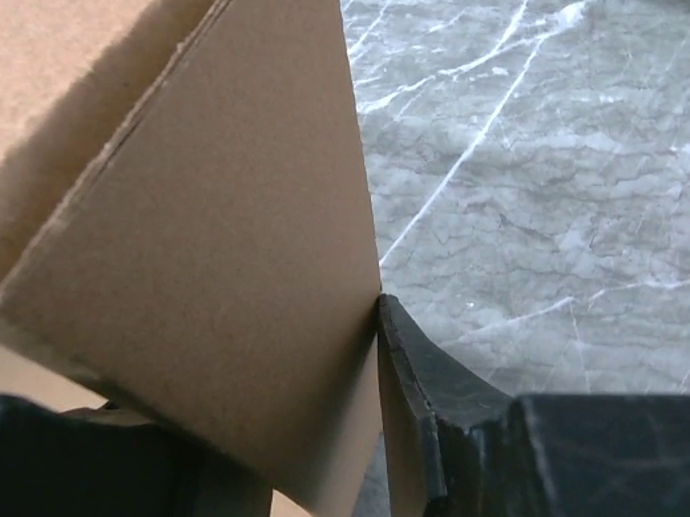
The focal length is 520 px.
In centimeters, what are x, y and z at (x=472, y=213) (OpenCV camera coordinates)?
(6.5, -2.3, 26.5)

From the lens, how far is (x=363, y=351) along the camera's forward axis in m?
0.151

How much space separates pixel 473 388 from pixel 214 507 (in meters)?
0.041

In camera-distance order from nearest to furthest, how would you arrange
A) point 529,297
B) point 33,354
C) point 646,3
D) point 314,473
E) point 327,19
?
point 33,354, point 327,19, point 314,473, point 529,297, point 646,3

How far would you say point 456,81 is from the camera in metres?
0.293

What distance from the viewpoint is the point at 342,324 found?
0.127 metres

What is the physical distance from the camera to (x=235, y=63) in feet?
0.216

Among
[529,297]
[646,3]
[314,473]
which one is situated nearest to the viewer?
[314,473]

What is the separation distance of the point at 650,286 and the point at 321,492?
0.180 meters

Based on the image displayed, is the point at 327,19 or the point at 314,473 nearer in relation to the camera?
the point at 327,19

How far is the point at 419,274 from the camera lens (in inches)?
10.27

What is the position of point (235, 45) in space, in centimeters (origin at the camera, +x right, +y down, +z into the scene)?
(-1.4, -2.7, 6.5)

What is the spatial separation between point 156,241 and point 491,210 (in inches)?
8.91

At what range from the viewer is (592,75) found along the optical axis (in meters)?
0.276

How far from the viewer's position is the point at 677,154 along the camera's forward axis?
0.827ft

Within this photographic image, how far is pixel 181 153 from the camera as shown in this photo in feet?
0.198

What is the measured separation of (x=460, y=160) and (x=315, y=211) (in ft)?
0.636

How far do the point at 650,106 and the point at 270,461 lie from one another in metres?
0.264

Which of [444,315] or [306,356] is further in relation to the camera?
[444,315]

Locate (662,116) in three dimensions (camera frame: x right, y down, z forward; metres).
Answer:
(0.162, -0.073, 0.260)

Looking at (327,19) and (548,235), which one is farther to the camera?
(548,235)

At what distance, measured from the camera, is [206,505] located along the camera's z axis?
68mm

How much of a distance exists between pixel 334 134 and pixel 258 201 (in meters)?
0.029
